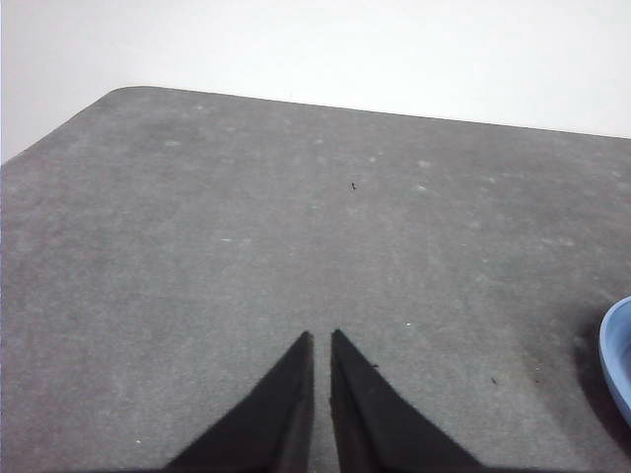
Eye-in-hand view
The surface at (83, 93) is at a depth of 69.8 cm.
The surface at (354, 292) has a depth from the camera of 33.0 cm.
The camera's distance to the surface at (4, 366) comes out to 24.3 cm.
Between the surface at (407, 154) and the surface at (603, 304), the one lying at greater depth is the surface at (407, 154).
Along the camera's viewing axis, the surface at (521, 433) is 24.5 cm out.
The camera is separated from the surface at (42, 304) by 28.5 cm.
